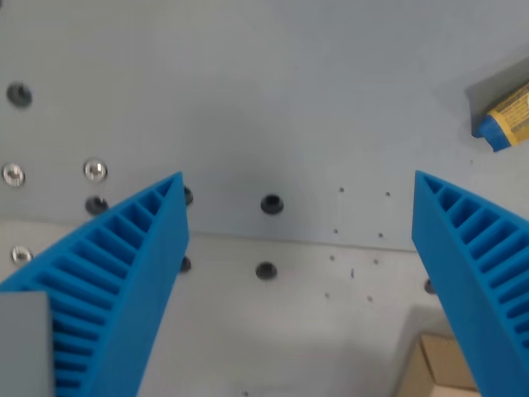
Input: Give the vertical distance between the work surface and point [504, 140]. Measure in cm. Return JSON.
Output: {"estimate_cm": 3}
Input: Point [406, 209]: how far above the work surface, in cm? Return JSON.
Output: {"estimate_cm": 0}
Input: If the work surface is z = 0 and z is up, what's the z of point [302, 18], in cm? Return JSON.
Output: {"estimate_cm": 0}
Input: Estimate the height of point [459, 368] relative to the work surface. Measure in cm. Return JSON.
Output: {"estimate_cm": 4}
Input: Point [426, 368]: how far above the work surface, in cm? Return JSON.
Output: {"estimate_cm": 4}
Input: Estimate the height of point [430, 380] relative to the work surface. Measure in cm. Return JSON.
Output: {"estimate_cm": 5}
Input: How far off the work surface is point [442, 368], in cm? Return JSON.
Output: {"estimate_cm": 4}
